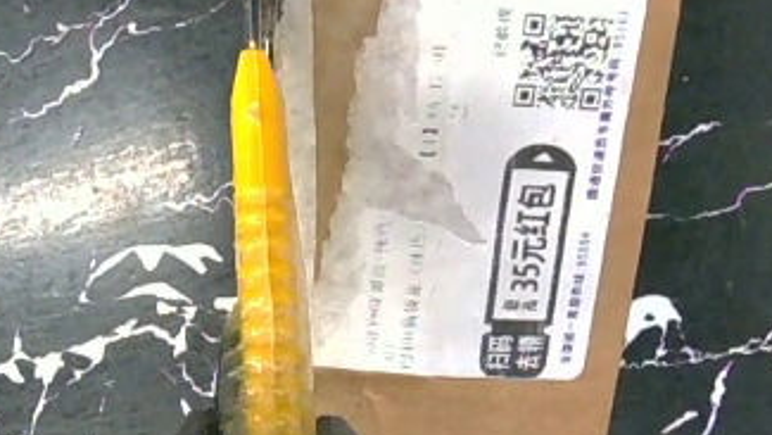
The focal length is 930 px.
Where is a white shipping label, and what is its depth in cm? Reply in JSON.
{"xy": [495, 72], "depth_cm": 16.1}
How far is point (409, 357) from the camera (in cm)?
17.9
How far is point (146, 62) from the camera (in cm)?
23.2
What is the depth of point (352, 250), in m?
0.171
